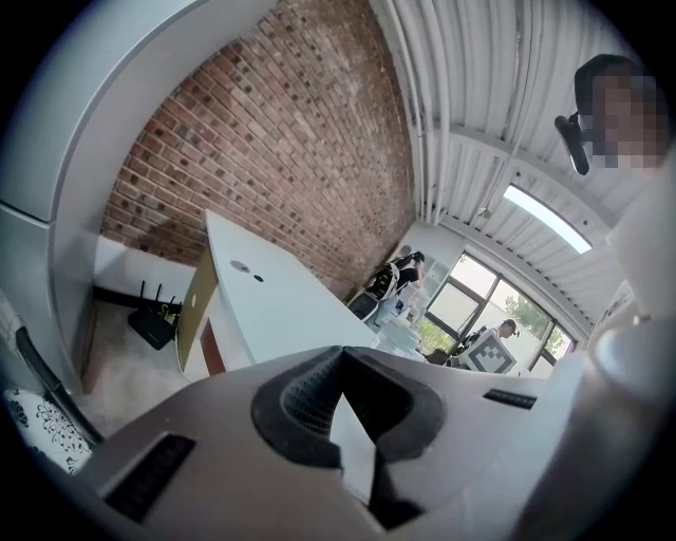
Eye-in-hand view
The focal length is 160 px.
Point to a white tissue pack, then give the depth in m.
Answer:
No white tissue pack in this image
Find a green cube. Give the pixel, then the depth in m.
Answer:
Not in frame
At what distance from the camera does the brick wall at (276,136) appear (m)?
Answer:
0.72m
